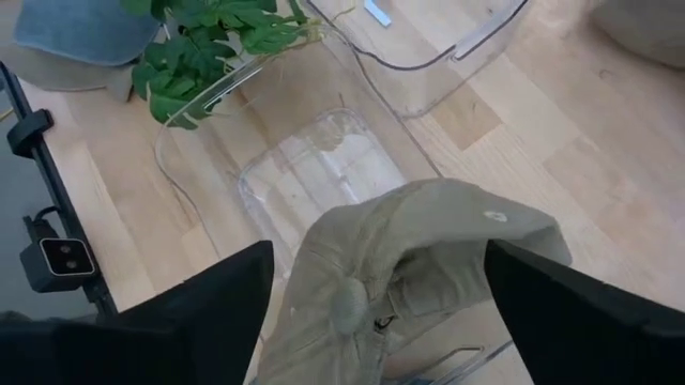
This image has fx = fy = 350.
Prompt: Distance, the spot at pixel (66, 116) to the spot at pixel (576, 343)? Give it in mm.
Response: approximately 534 mm

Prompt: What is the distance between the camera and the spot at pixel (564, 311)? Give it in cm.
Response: approximately 7 cm

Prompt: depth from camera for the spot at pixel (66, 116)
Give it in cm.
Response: approximately 42 cm

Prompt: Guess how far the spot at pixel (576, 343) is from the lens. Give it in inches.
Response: approximately 3 in

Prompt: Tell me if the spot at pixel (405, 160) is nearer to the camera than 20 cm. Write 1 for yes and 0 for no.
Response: 0

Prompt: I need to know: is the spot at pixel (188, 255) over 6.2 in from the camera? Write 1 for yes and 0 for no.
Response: 1

